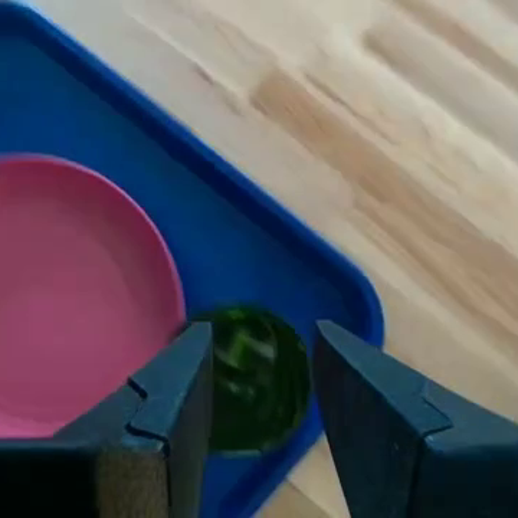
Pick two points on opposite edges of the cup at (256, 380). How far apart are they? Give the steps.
True size: about 10.6 cm
Opposite edges: (247, 306), (265, 451)
Size in pixels = sqrt((265 - 247)^2 + (451 - 306)^2) = 146 px
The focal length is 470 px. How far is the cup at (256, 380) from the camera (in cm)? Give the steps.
Depth = focal length * true size / size in pixels = 470 * 10.6 / 146 = 34.1 cm
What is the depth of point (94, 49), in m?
0.398
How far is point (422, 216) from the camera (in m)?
0.372
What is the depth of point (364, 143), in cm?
37.7
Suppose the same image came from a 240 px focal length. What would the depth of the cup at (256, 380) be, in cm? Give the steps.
Depth = focal length * true size / size in pixels = 240 * 10.6 / 146 = 17.4 cm
